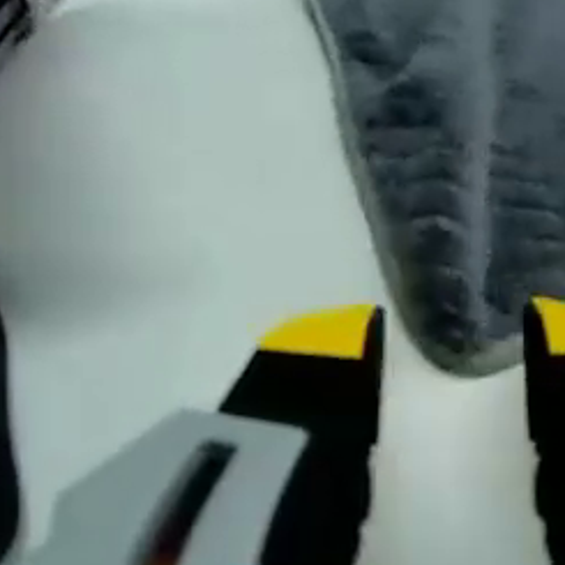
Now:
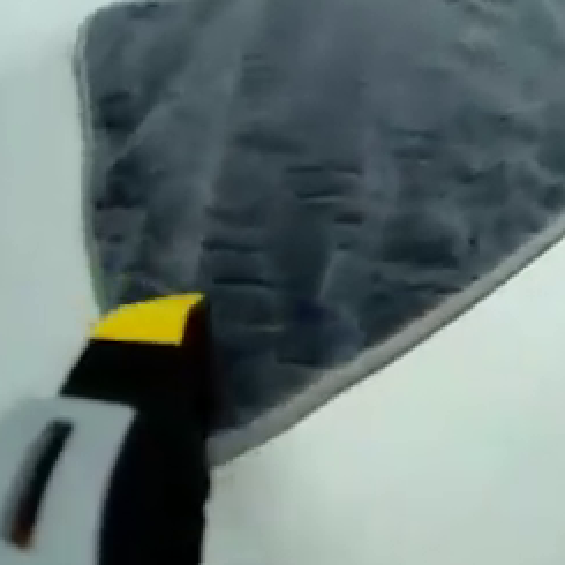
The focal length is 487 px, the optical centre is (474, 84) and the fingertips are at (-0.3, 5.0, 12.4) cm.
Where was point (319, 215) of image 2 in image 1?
out of view
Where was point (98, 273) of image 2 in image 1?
[365, 187]
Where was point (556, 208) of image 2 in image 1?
out of view
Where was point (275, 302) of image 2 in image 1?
[557, 223]
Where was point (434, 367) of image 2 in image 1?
out of view
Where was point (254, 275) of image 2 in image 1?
[536, 200]
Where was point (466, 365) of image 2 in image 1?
out of view
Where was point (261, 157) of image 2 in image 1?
[529, 105]
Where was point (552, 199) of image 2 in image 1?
out of view
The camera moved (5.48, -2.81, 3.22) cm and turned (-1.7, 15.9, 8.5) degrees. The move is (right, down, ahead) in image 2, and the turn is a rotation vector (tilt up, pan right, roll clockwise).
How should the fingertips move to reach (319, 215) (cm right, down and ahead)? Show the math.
In image 1: out of view, so can't triangulate
Depth ≈ 17.6 cm
Right of the camera ≈ -6.0 cm
Down from the camera ≈ 5.1 cm
Offset = (right, down, depth) - fingertips = (-6.0, 5.1, 17.6) - (-0.3, 5.0, 12.4) = (-5.7, 0.1, 5.2) cm
Would closing now pinch that exact spot? no
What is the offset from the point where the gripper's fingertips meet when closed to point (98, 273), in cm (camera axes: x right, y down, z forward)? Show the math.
In image 1: (365, 187)
Lens distortion: too large to triangulate
Depth ≈ 13.2 cm
Right of the camera ≈ -14.2 cm
Down from the camera ≈ 7.2 cm
Offset = (right, down, depth) - fingertips = (-14.2, 7.2, 13.2) - (-0.3, 5.0, 12.4) = (-13.9, 2.2, 0.8) cm
Would closing now pinch that exact spot? no
